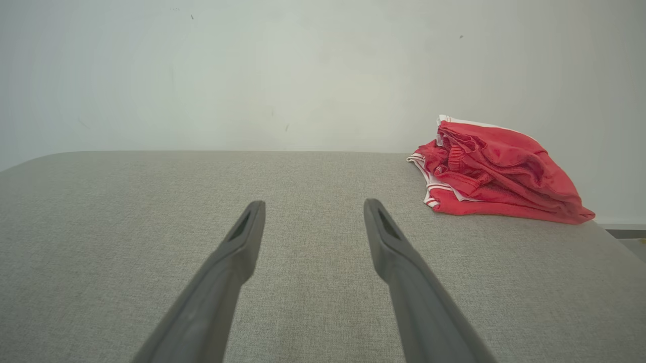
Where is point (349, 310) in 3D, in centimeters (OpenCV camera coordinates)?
(2.2, 9.5, 21.0)

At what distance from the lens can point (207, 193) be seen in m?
0.344

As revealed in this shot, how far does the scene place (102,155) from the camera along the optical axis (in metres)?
0.481

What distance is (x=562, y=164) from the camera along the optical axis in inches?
24.77

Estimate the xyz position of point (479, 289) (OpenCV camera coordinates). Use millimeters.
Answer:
(144, 83, 225)

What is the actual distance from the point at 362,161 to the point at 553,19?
0.504 metres

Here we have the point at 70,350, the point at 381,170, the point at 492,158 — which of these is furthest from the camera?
the point at 381,170

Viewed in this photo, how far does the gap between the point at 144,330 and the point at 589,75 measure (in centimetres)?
89.7

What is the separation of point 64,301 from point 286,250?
209mm

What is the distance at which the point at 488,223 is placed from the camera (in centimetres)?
29.9

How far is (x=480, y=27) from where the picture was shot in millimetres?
502

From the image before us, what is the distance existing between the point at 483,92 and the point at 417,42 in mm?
195

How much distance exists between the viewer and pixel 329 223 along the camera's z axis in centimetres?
29.6

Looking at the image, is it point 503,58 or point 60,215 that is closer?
point 60,215

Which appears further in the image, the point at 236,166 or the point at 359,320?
the point at 236,166

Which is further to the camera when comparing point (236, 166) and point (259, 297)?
point (236, 166)

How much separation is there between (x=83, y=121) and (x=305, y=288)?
844 millimetres

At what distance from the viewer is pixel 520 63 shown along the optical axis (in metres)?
0.527

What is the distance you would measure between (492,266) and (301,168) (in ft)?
0.963

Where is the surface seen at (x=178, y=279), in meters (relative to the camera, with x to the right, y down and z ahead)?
(-0.137, 0.076, 0.233)

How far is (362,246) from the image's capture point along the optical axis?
266 millimetres

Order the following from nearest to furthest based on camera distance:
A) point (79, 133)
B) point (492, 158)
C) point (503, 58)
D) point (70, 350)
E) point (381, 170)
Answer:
point (70, 350)
point (492, 158)
point (381, 170)
point (503, 58)
point (79, 133)

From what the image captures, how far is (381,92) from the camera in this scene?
581 millimetres
